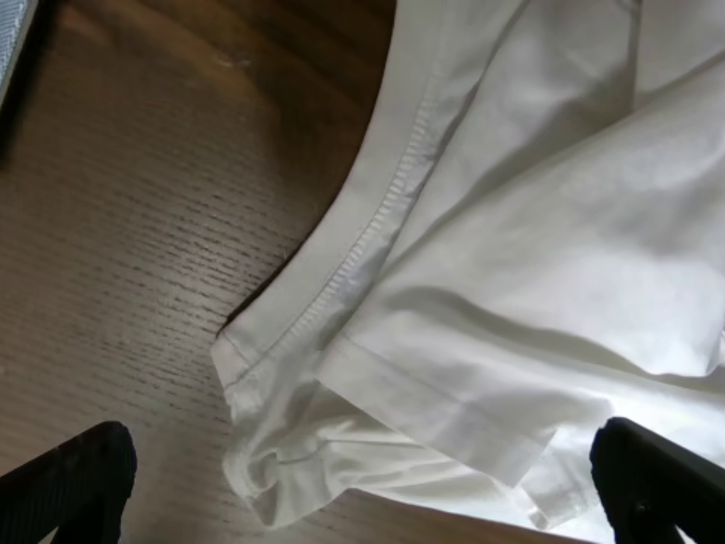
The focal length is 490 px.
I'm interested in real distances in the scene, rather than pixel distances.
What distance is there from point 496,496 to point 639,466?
15.6 cm

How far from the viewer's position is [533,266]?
185mm

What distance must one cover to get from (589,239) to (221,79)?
0.142 meters

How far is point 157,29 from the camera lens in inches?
6.22

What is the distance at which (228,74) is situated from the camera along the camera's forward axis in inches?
6.47

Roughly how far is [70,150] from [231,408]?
11.6cm

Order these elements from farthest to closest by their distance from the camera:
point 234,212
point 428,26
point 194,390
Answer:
point 194,390
point 234,212
point 428,26

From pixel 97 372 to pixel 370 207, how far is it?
0.129m

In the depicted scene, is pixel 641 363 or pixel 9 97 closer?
pixel 9 97

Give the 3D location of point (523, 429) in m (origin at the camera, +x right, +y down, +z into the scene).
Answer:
(0.067, 0.065, 0.202)

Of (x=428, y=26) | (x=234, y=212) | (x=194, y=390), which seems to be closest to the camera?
(x=428, y=26)

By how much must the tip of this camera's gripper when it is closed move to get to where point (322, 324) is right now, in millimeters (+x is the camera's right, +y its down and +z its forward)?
(-16, -13, 101)

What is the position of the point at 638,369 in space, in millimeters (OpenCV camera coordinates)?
(111, 39, 196)

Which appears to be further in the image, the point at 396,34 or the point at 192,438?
the point at 192,438

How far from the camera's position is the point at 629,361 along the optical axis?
19.5 cm

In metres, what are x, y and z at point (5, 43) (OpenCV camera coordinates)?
(-0.101, -0.065, 0.138)

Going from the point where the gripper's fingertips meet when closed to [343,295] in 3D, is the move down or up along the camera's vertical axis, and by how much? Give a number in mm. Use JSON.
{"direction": "up", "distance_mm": 25}

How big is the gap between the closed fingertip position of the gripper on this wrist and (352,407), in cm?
11.8

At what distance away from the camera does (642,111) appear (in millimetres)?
172

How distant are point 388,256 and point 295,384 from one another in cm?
6.8

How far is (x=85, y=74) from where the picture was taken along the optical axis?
161 mm

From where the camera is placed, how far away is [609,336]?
0.189 metres

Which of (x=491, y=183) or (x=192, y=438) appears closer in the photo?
(x=491, y=183)

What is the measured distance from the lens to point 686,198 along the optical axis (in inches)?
6.77

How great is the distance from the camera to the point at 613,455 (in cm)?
8.9

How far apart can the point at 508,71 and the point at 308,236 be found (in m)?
0.091

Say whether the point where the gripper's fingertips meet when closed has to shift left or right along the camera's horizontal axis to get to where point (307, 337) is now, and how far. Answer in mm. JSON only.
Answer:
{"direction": "left", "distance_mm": 22}
